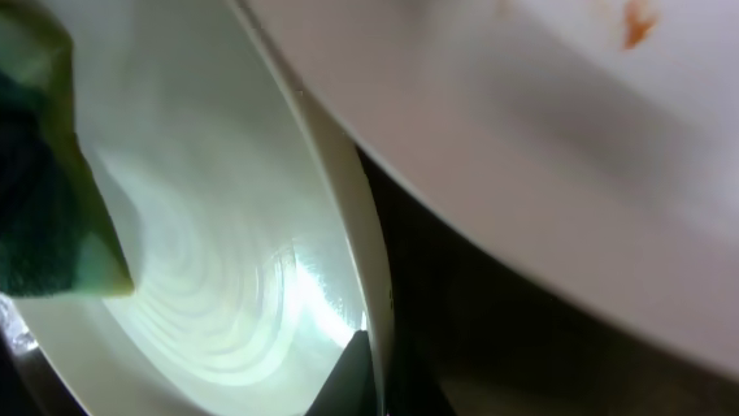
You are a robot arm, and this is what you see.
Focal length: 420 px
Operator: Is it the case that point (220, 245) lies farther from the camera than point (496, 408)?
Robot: Yes
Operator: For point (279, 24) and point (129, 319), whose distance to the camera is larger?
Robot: Of point (279, 24) and point (129, 319), the more remote from the camera is point (129, 319).
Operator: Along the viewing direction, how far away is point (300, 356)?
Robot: The scene depth at point (300, 356) is 12.4 cm.
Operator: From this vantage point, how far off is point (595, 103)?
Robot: The estimated depth of point (595, 103) from the camera is 6.0 cm.
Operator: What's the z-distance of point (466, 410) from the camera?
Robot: Along the camera's viewing axis, point (466, 410) is 10.0 cm out.
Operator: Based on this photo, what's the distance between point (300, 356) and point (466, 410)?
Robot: The distance of point (300, 356) from point (466, 410) is about 4.9 cm.
